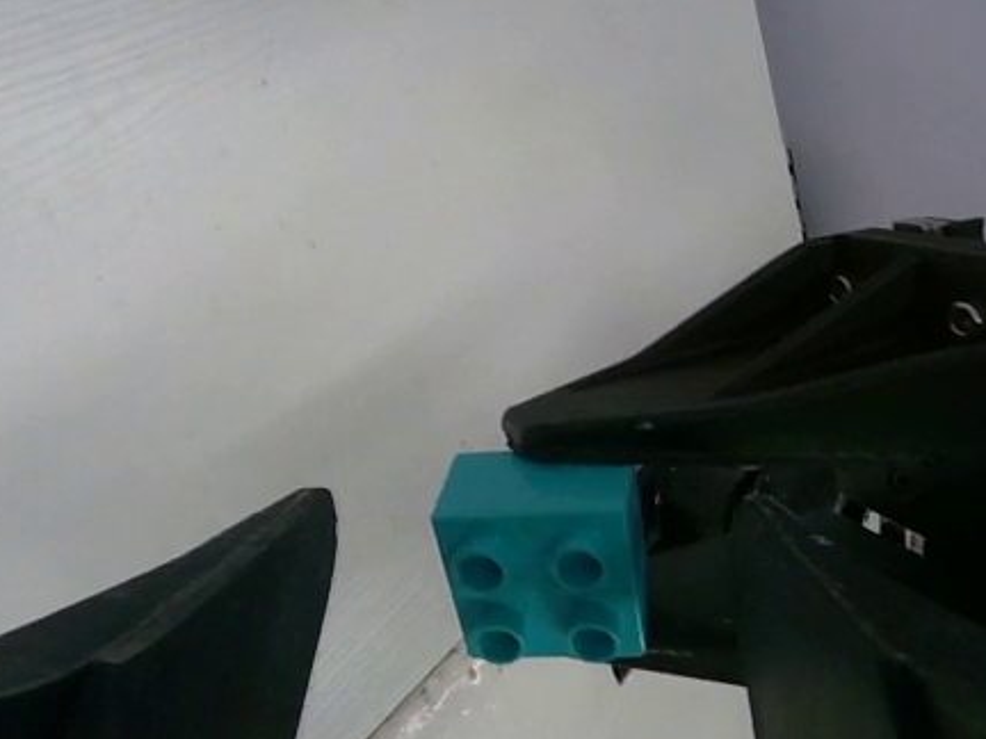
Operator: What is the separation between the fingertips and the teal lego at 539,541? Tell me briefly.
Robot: The teal lego at 539,541 is located 1.0 centimetres from the end effector's fingertips.
